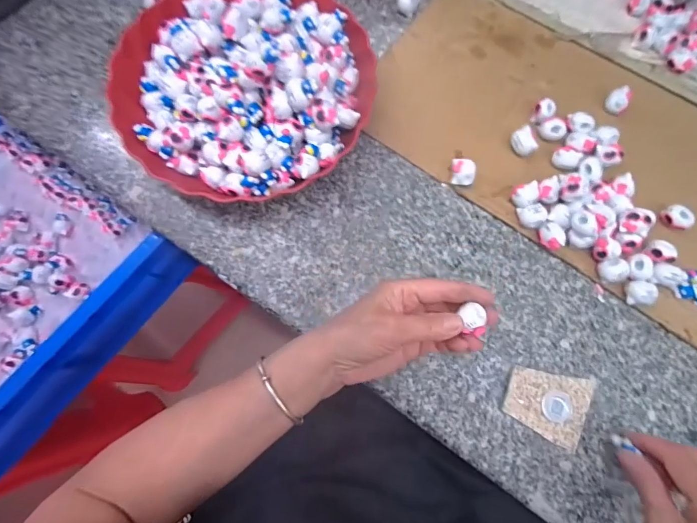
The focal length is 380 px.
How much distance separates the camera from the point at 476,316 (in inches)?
11.22

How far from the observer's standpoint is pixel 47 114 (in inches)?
15.98

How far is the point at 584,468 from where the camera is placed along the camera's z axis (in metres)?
0.325

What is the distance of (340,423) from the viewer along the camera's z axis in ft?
1.451

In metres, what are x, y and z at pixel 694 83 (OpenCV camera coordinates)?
(0.396, -0.204, 0.392)

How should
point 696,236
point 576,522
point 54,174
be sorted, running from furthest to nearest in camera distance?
point 54,174 → point 696,236 → point 576,522

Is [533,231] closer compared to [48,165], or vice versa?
[533,231]

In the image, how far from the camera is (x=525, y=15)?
0.423 m

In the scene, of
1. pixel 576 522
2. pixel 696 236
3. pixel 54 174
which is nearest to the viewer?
pixel 576 522

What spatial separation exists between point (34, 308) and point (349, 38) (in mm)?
558

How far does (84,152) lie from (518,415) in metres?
0.484

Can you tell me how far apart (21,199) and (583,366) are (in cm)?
80.2

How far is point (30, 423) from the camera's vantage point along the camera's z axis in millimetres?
538

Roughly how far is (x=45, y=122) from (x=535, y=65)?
1.732 feet

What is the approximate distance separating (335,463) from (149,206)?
32.9 cm

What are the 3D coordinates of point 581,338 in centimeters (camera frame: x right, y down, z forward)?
(22.4, 7.3, 34.9)

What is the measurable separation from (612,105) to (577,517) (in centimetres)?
40.1

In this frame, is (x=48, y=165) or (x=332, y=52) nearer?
(x=332, y=52)

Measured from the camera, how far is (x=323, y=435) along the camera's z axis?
0.434 m

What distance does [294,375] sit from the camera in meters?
0.295

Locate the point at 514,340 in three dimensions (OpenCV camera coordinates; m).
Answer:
(0.158, 0.074, 0.350)

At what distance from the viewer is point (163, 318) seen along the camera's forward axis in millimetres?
896
